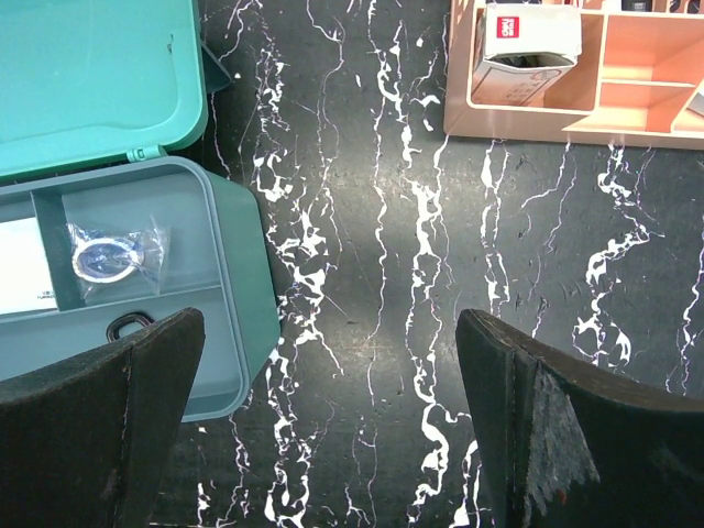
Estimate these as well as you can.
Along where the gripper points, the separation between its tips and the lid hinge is 0.127 meters.
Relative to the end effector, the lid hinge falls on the left.
